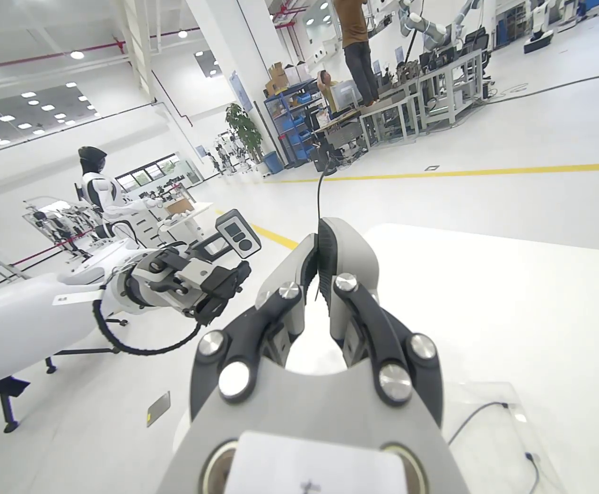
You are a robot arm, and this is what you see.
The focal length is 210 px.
Say whether pixel (561,228) is located less than 0.6 m from the camera that shot this.
nope
Given 0.78 m, is pixel (471,229) nearer the camera than that?
nope
Find the distance between pixel (176,157) and pixel (561,228). Report lengths in m. Round it.
7.7 m
